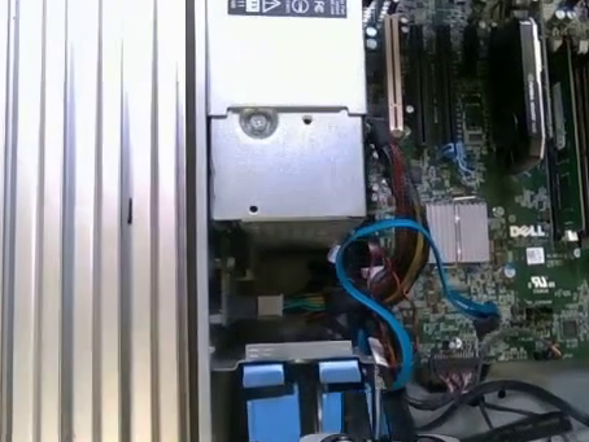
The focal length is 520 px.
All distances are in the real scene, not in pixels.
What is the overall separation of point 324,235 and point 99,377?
19.9 centimetres

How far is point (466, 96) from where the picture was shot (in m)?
0.368

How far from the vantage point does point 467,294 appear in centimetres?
34.9

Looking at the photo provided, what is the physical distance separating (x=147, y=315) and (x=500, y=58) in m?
0.297

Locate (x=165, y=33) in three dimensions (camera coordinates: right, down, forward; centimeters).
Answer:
(-9.5, -13.8, 39.5)

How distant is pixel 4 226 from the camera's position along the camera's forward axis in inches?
14.23

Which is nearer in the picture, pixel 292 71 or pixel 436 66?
pixel 292 71

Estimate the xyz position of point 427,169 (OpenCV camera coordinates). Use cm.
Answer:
(9.4, -3.6, 35.9)

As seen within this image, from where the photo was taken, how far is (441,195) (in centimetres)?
35.7

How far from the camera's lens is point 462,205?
351mm

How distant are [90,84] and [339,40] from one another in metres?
0.235

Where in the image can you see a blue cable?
[400, 337]

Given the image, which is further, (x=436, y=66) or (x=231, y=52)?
(x=436, y=66)

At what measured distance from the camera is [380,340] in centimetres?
28.8

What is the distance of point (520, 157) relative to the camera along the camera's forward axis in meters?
0.309

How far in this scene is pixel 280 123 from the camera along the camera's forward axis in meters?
0.212

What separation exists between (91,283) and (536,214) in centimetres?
31.7
